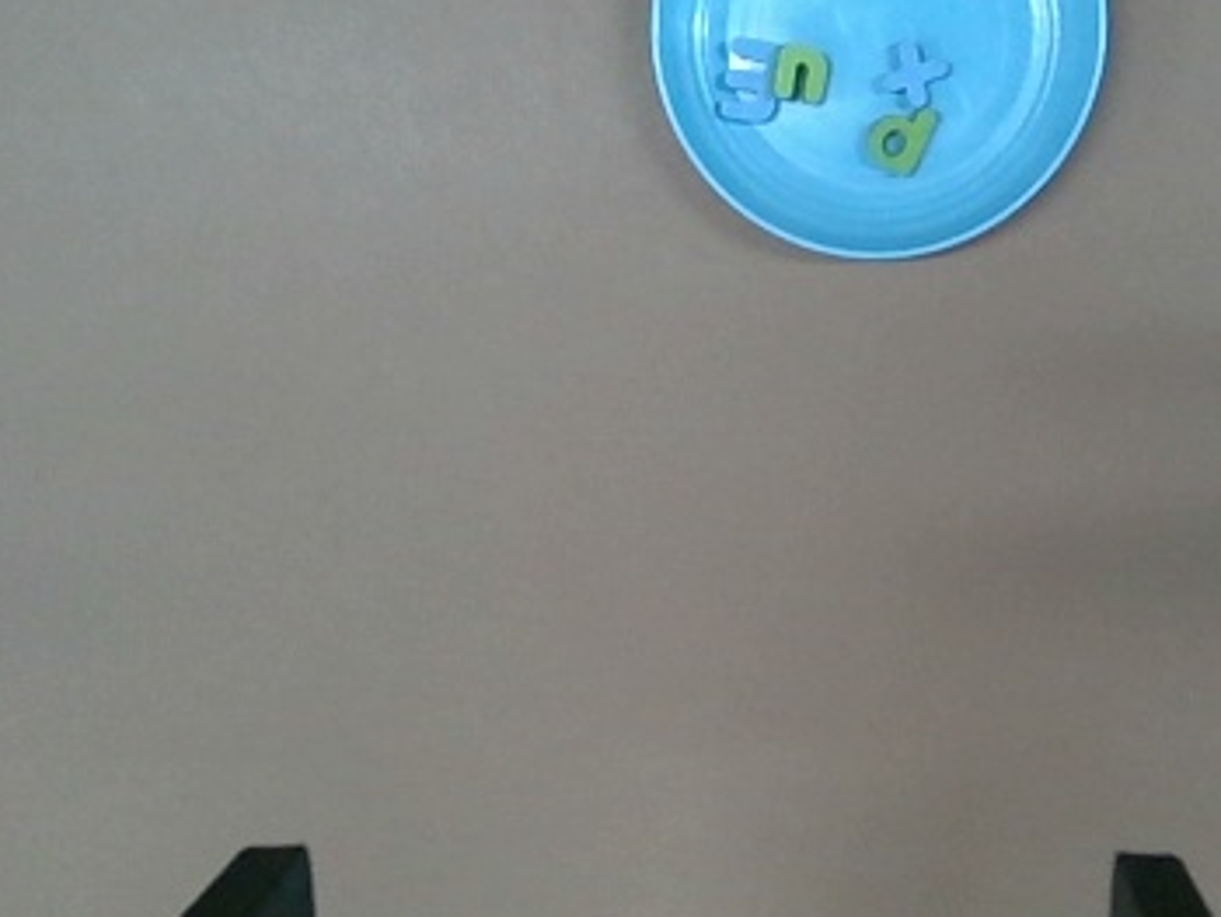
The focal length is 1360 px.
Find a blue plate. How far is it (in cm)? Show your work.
Position in the image: (880, 19)
Edge pixels: (654, 26), (1104, 26)
Apparent size = 1104 − 654 = 450 px
True size ≈ 19.8 cm
Distance from the camera = focal length × true size / apparent size = 1360 × 19.8 / 450 = 59.8 cm
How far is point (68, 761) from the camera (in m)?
0.681
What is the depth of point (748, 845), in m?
0.680
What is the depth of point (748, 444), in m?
0.647
